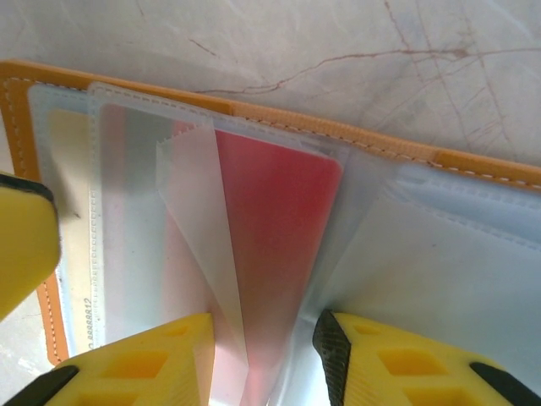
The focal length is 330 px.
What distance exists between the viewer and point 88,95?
75mm

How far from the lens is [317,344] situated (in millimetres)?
88

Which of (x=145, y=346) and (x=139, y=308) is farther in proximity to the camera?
(x=139, y=308)

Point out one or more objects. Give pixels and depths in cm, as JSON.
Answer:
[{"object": "glossy red card", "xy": [275, 212], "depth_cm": 7.6}]

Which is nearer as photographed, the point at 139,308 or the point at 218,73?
the point at 218,73

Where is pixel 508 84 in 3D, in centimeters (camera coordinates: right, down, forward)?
(4.6, -2.3, 6.3)

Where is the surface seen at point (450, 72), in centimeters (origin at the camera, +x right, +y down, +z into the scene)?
(3.6, -2.6, 6.4)

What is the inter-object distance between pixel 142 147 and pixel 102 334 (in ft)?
0.210

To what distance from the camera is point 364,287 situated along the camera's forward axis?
0.078 metres

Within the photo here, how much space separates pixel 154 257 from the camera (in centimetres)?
8.6

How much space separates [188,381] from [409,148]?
65mm

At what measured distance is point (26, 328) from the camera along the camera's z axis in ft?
0.415

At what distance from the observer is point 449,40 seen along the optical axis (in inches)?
2.46

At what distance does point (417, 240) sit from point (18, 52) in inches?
4.20

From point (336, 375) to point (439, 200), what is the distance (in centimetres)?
4.8

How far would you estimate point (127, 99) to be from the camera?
0.241 ft

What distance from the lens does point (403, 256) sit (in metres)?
0.073
